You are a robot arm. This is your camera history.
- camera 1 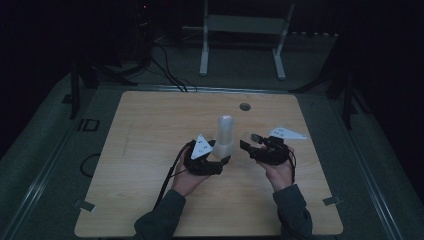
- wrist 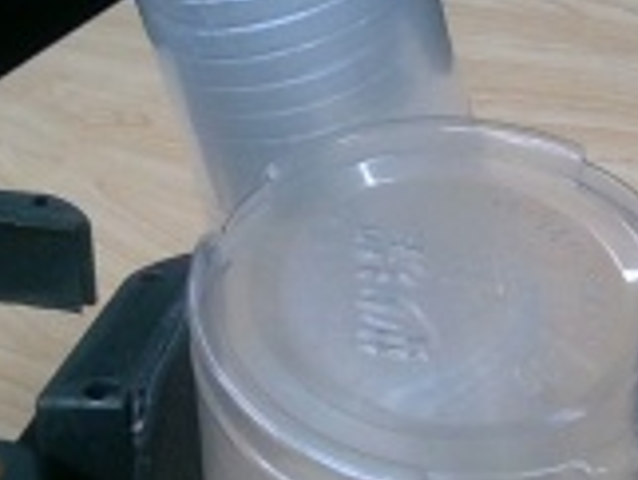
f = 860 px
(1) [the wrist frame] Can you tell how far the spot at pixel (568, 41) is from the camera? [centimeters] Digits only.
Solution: 44.1
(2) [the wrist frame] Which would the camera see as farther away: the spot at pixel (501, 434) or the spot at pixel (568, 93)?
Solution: spot at pixel (568, 93)
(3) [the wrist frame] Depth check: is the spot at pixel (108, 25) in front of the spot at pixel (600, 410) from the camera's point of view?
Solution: no
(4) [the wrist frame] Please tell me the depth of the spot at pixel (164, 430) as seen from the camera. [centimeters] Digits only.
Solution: 7.5
